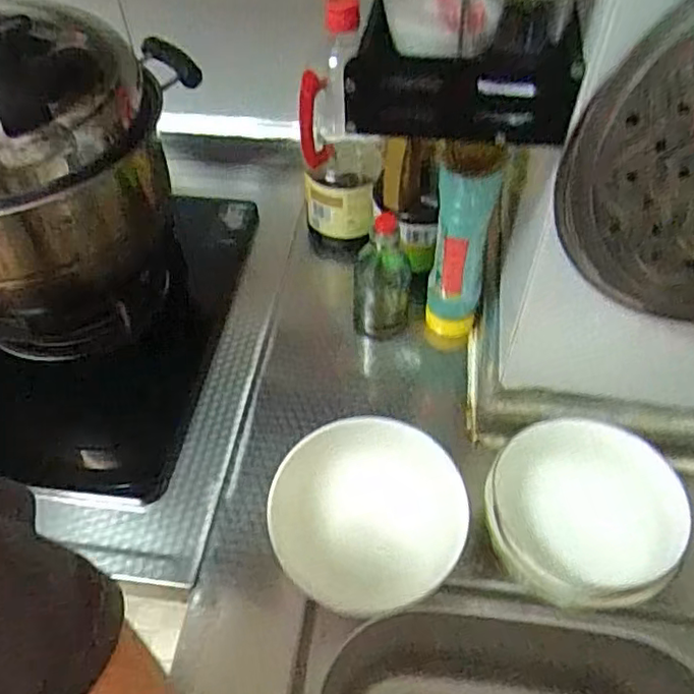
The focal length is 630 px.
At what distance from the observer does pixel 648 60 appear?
31.8cm

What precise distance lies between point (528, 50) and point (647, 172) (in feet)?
0.322

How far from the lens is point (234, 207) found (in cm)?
81.9

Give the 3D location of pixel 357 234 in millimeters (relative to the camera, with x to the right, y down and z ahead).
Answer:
(13, -135, 761)

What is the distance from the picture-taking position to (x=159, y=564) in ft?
1.787

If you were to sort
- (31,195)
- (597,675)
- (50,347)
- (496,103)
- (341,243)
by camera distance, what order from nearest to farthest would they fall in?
1. (496,103)
2. (31,195)
3. (597,675)
4. (50,347)
5. (341,243)

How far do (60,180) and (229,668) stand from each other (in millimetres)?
417

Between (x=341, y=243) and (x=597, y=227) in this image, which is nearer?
(x=597, y=227)

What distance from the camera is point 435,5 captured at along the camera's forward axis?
17.01 inches

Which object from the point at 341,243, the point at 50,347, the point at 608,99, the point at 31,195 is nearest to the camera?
the point at 608,99

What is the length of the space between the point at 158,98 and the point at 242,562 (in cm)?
43.2

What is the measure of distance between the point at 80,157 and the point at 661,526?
53.2 cm

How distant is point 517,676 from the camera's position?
0.607m

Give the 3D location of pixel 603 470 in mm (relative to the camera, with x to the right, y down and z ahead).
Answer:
(199, 96, 492)

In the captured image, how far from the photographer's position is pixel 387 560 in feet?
1.698

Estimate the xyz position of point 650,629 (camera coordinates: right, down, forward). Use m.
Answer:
(0.248, 0.230, 0.517)

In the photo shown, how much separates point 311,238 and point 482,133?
0.421 metres

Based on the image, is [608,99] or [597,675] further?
[597,675]

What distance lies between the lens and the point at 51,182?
1.681 feet

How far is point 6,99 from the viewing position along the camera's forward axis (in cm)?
47.6

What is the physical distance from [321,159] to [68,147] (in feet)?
0.955

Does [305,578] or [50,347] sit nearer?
[305,578]

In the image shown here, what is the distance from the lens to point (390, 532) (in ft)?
1.717
